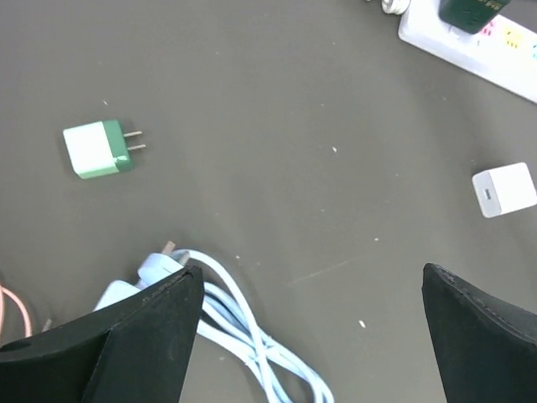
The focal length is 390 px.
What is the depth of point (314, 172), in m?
0.408
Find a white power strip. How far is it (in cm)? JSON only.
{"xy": [507, 55], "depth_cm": 48.3}
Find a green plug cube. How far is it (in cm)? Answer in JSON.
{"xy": [468, 7], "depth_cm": 43.0}
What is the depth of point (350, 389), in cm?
38.0
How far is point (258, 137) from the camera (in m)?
0.397
